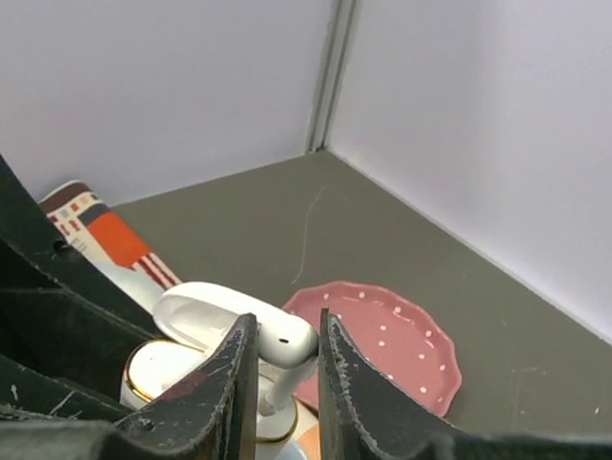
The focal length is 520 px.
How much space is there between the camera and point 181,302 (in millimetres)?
159

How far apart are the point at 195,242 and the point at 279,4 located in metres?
0.36

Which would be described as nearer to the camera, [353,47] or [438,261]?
[438,261]

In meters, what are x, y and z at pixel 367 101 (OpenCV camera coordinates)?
(0.100, -0.209, 0.861)

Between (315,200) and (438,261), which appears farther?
(315,200)

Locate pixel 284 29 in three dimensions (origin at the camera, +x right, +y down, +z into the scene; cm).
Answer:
(-3.1, -29.4, 78.1)

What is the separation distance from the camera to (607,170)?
619mm

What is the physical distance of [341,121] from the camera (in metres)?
0.92

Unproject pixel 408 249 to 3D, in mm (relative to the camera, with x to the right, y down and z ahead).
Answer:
(142, 27, 721)

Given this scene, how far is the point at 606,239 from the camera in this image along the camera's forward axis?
63.9cm

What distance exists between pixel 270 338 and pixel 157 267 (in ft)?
1.50

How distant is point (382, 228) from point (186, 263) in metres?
0.29

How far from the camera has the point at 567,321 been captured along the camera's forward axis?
657 mm

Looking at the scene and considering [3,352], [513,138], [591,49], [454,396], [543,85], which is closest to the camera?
[3,352]

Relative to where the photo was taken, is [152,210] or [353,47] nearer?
[152,210]

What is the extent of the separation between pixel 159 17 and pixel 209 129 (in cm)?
18.2

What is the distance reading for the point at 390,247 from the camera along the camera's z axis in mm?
713

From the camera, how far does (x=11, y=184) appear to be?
160mm

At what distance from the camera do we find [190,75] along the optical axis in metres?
0.72

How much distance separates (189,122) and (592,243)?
0.57 meters

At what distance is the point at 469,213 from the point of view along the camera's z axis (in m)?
0.77

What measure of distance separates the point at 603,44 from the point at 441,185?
0.28m

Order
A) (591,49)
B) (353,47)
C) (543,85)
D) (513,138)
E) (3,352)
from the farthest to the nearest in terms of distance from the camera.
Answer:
(353,47) > (513,138) > (543,85) > (591,49) > (3,352)
